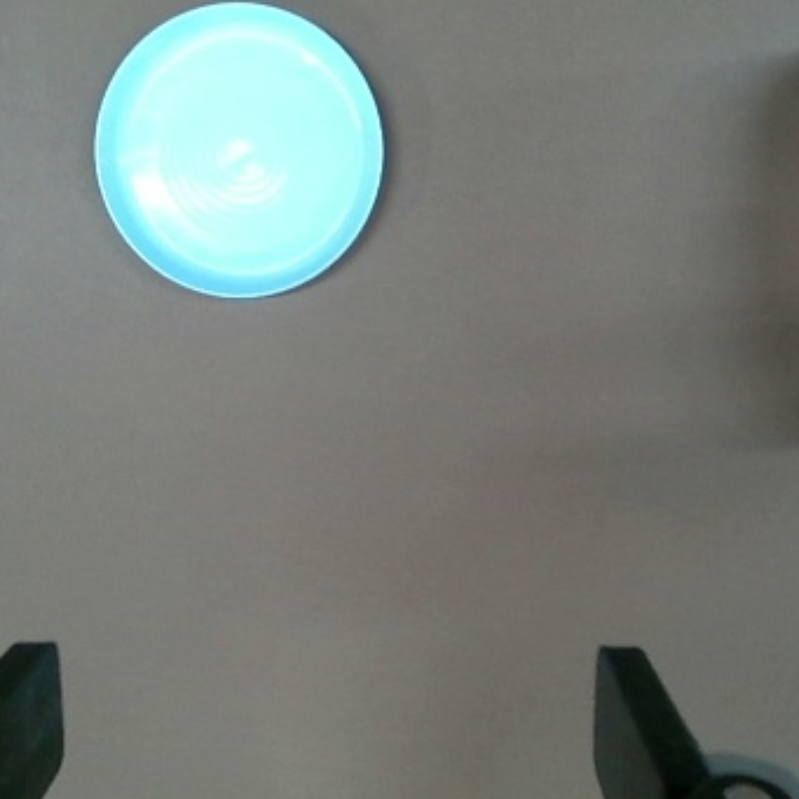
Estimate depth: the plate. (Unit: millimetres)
approx. 589 millimeters
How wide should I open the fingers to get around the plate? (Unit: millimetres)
approx. 184 millimeters
